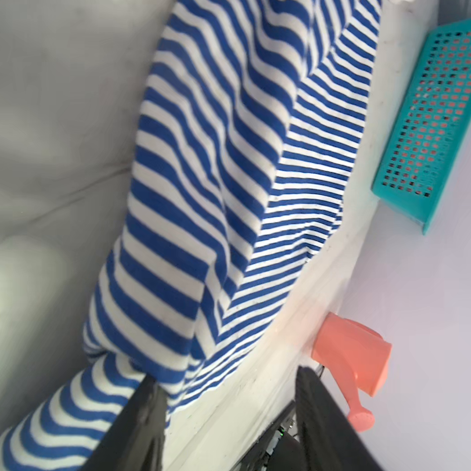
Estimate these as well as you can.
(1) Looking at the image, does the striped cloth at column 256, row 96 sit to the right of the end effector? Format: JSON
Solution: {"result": true}
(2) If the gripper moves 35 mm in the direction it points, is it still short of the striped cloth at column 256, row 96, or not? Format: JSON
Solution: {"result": true}
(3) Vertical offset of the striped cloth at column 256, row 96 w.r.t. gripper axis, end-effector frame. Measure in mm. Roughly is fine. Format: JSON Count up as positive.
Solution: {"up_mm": 71}
